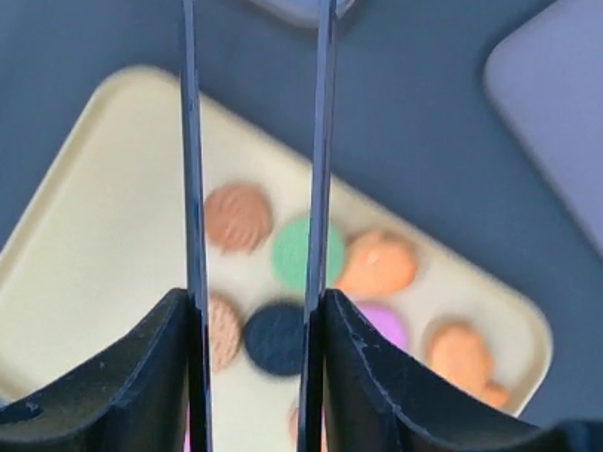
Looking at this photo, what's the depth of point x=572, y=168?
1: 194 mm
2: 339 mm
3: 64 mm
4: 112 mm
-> 2
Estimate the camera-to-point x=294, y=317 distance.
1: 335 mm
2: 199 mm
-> 1
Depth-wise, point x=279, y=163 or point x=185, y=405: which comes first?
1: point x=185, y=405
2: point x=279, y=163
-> 1
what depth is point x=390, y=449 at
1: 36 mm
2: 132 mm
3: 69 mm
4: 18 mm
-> 3
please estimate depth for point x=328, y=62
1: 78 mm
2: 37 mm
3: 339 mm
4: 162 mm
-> 3
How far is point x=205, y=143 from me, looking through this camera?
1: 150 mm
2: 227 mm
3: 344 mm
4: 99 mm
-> 3
